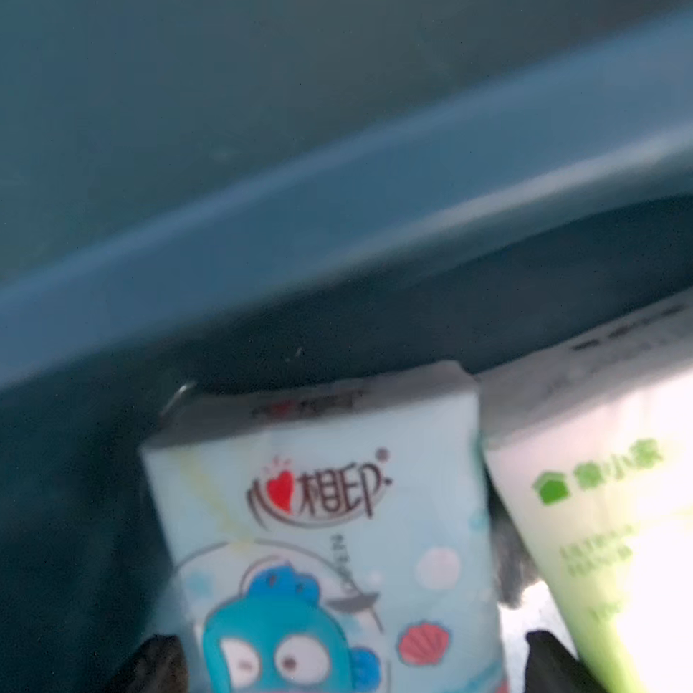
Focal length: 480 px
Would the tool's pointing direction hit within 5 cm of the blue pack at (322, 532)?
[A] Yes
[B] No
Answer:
A
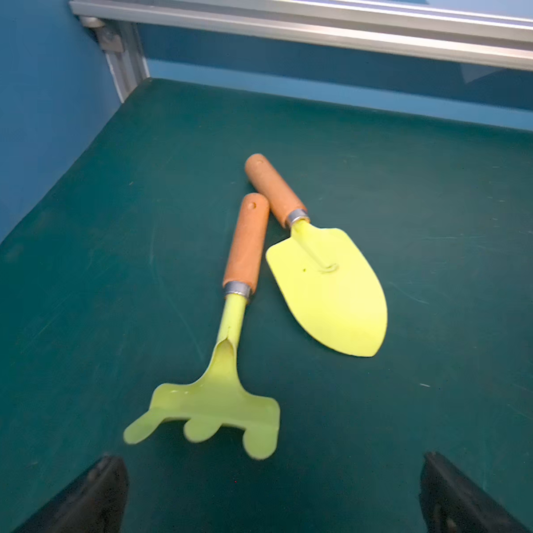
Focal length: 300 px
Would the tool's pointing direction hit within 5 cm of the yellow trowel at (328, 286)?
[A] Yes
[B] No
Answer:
A
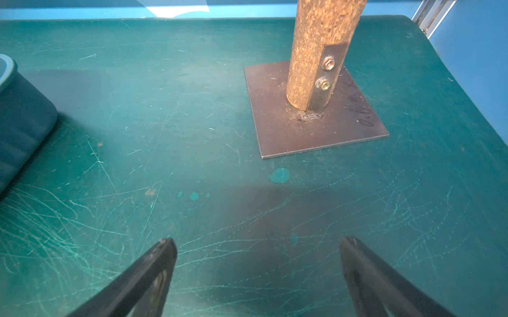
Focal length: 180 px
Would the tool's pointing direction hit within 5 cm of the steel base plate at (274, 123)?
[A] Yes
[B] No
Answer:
A
